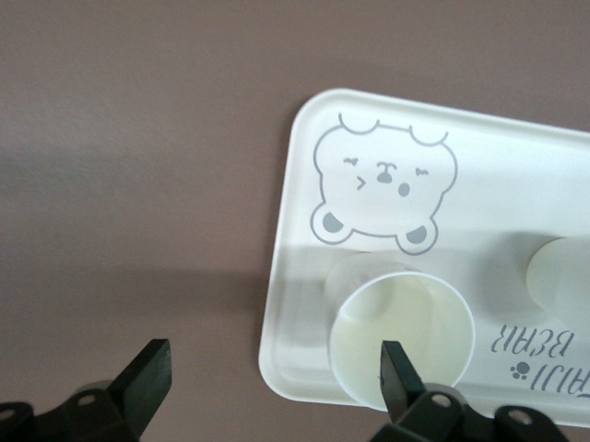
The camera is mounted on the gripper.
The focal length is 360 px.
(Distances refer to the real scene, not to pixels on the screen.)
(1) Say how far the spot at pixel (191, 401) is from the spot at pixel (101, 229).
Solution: 14.3 centimetres
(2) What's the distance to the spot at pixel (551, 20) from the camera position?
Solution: 24.4 centimetres
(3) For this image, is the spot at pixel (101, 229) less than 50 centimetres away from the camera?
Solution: yes
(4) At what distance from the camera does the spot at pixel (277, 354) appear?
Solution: 26.1 centimetres
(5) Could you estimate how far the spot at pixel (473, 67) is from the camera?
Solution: 24.5 centimetres
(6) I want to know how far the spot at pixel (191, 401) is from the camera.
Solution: 26.7 centimetres
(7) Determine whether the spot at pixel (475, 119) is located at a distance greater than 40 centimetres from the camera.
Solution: no
